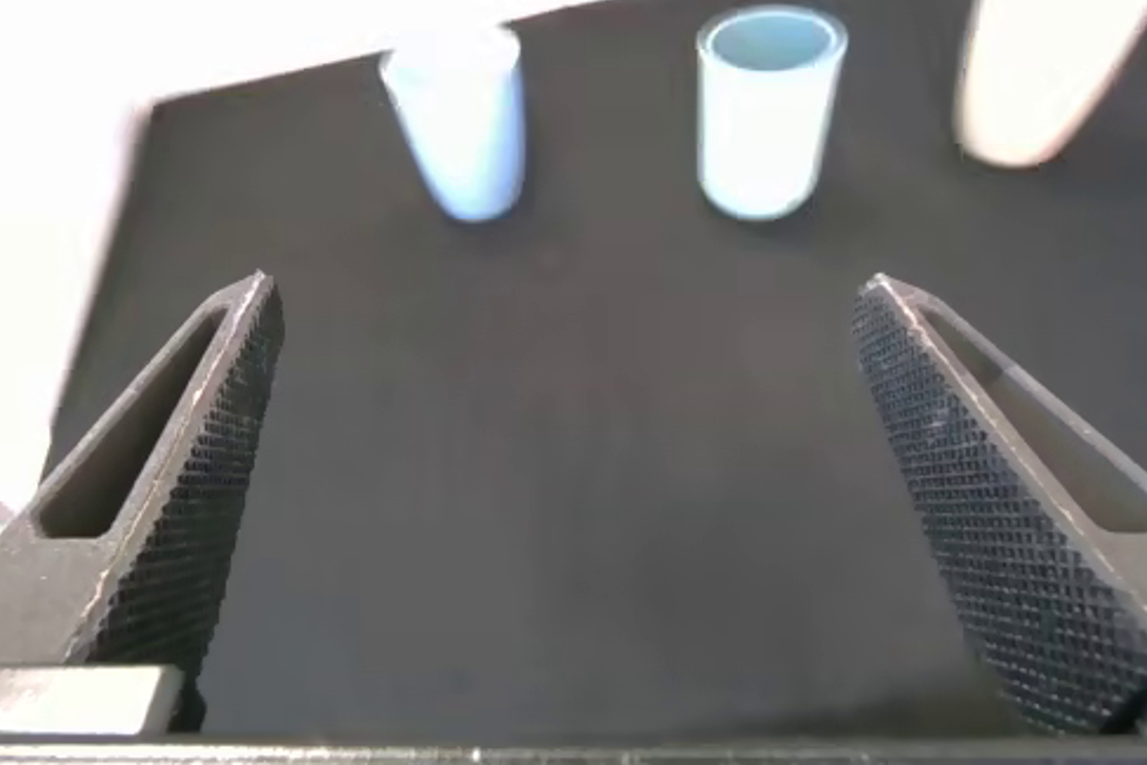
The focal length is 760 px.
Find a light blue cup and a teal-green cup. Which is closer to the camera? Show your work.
Light blue cup: at (460, 118), depth ~ 43.3 cm
Teal-green cup: at (771, 111), depth ~ 39.2 cm
Depths: 39.2 < 43.3
Answer: teal-green cup
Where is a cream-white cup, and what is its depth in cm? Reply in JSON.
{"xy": [1051, 48], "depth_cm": 38.3}
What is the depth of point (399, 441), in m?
0.387
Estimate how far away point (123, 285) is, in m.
0.520
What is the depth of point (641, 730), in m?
0.280
